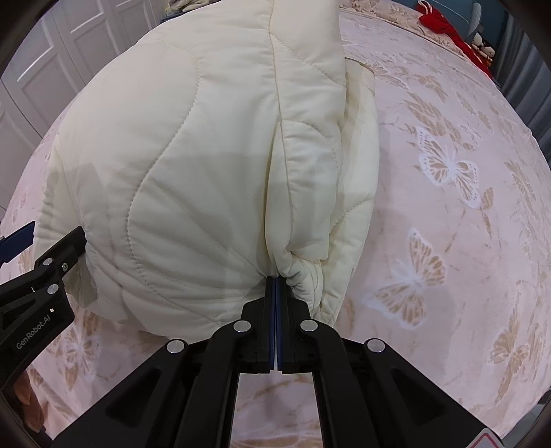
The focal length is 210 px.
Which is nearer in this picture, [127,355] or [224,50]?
[224,50]

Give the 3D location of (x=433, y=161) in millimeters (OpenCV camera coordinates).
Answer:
(173, -77, 181)

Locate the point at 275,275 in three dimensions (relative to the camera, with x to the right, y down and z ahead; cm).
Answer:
(-0.1, 2.3, 10.7)

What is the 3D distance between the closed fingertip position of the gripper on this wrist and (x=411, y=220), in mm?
123

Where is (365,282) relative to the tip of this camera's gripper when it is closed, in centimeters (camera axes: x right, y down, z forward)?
(6.0, -0.1, 0.8)

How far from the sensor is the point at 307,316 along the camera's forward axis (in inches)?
3.33

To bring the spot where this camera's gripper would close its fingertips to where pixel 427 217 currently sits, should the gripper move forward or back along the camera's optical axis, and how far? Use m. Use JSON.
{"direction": "forward", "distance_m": 0.026}

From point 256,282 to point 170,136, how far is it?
81 mm

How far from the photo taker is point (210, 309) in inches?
4.09

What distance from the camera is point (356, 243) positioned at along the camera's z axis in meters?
0.11

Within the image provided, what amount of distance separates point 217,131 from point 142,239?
0.189 feet

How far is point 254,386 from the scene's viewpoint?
111 mm

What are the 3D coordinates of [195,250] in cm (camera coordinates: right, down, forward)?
(-3.7, 0.9, 9.2)

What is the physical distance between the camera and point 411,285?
5.29 inches

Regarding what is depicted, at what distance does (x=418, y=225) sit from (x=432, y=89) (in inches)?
13.17

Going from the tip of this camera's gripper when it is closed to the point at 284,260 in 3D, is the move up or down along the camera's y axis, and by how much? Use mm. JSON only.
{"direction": "up", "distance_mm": 23}

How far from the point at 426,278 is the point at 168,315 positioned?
0.593 feet

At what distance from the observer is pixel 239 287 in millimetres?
105

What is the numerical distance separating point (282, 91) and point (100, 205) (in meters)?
0.10

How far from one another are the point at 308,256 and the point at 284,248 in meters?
0.01

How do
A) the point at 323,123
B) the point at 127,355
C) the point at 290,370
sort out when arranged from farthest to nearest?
the point at 127,355, the point at 323,123, the point at 290,370

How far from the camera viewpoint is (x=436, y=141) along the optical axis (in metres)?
0.20

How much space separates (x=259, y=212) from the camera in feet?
0.31

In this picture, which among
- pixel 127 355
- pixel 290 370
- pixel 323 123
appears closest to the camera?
pixel 290 370

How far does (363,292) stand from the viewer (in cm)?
13.4

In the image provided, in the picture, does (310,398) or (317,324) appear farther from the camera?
(310,398)

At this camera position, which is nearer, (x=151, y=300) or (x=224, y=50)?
(x=224, y=50)
